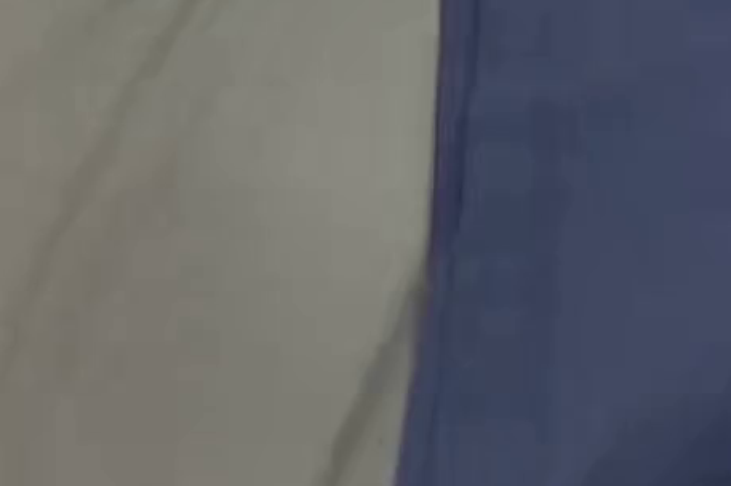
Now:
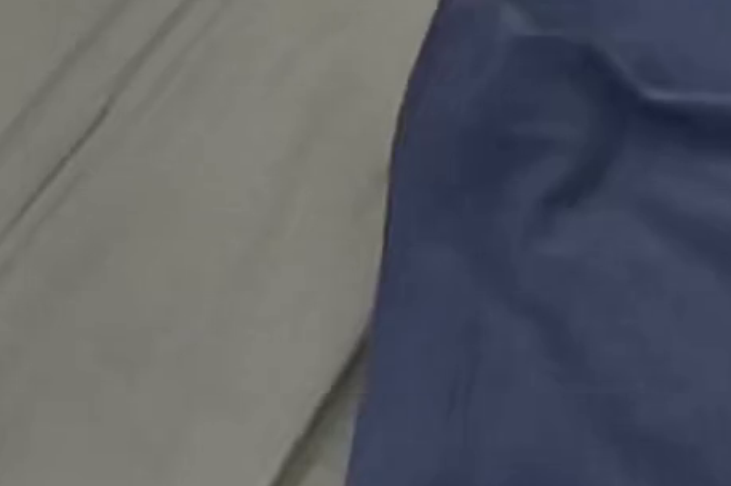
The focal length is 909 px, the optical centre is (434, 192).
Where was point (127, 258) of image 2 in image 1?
[165, 335]
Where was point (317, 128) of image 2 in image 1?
[313, 173]
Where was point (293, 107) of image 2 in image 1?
[289, 160]
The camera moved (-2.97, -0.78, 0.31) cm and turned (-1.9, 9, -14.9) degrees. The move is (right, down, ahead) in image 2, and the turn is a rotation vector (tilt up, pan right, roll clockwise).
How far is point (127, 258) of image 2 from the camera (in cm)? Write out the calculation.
In image 1: (165, 335)
Lens distortion: too large to triangulate
Depth ~ 17.0 cm
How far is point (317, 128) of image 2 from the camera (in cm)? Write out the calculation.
In image 1: (313, 173)
Lens distortion: small
With the camera's turn undone = (313, 173) rotated by (1.9, -9, 14.9) degrees = (178, 91)
Disparity in x = 178 - 317 = -139 px
Pixels from centre = 178 - 434 = -256 px
Depth = (focal length * move right - pixels from centre * move ahead) / disparity = (909 * (-2.97) - (-256) * 0.31) / (-139) = (-2699.73 - (-79.36)) / (-139) = -2620.37 / (-139) = 18.9 cm
